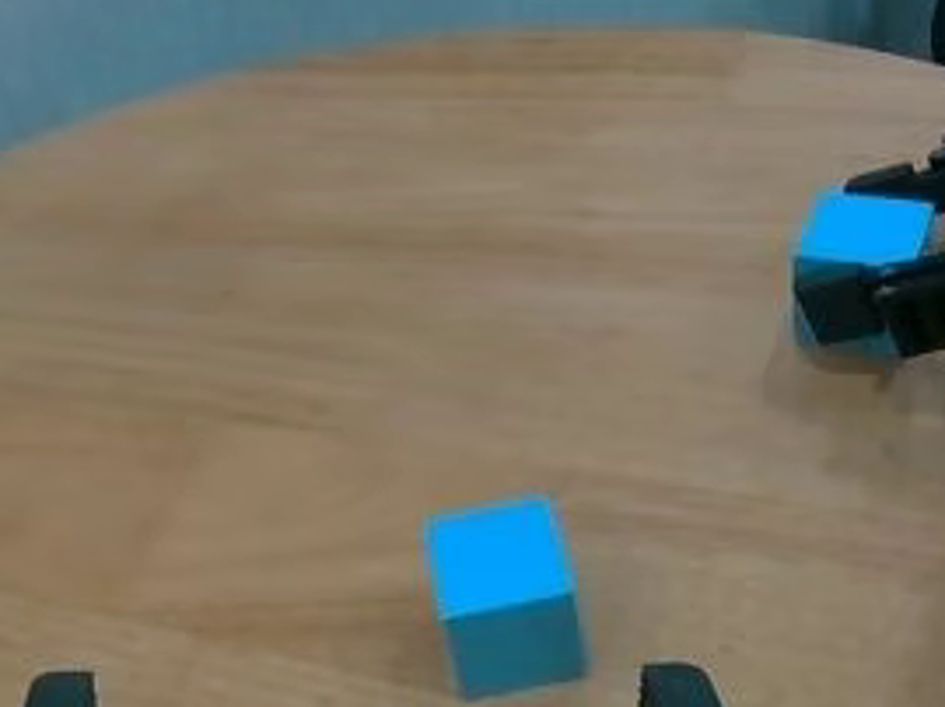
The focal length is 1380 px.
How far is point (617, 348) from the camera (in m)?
0.397
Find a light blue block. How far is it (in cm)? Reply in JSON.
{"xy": [502, 582], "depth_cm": 30.3}
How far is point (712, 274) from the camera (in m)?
0.411
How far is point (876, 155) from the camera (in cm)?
43.5
